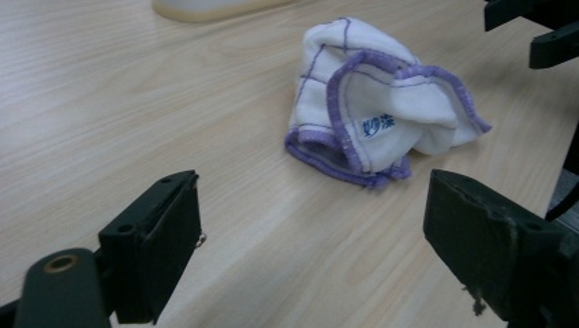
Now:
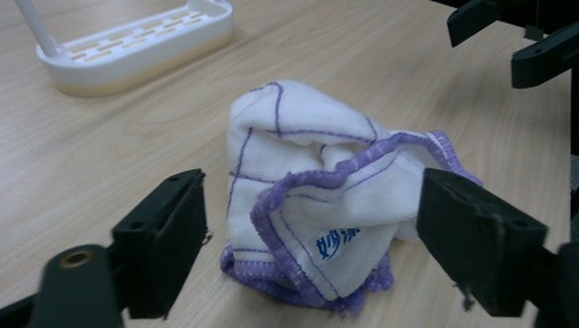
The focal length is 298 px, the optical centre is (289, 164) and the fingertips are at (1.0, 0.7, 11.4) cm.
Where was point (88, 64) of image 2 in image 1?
out of view
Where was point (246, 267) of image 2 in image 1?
[309, 133]
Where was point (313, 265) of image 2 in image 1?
[358, 139]
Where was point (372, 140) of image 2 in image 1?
[413, 64]
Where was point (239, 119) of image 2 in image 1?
[316, 36]
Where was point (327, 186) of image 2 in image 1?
[384, 69]
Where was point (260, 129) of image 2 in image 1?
[330, 45]
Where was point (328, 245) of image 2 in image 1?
[371, 127]
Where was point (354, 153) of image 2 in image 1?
[398, 71]
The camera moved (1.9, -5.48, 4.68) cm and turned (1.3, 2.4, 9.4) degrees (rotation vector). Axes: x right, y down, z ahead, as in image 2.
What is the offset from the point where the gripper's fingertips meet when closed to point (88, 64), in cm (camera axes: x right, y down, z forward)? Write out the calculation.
Match in image 1: out of view, so can't triangulate
Depth ≈ 19.9 cm
Right of the camera ≈ -13.7 cm
Down from the camera ≈ -6.7 cm
From the fingertips = (right, down, depth) − fingertips = (-13.7, -6.7, 19.9) − (1.0, 0.7, 11.4) = (-14.7, -7.4, 8.5) cm
Between the fingers? no
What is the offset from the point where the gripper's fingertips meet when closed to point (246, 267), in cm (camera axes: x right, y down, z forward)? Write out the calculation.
Match in image 1: (309, 133)
Lens distortion: small
Corrected for the turn = (309, 133) rotated by (-1.3, -2.4, -9.4) degrees = (292, 138)
Shift in y = 138 − 267 = -129 px
Pixels from centre = 138 − 164 = -26 px
Depth = (focal length × move down − pixels from centre × move ahead) ÷ shift = (298 × (-5.48) − (-26) × 4.68) ÷ (-129) = (-1633.04 − (-121.68)) ÷ (-129) = -1511.36 ÷ (-129) = 11.7 cm
Right of the camera = (x − centre x) × depth ÷ focal length = (246 − 289) × 11.7 ÷ 298 = -1.7 cm
Down from the camera = (y − centre y) × depth ÷ focal length = (267 − 164) × 11.7 ÷ 298 = 4.0 cm
From the fingertips = (right, down, depth) − fingertips = (-1.7, 4.0, 11.7) − (1.0, 0.7, 11.4) = (-2.7, 3.3, 0.3) cm
Between the fingers? no
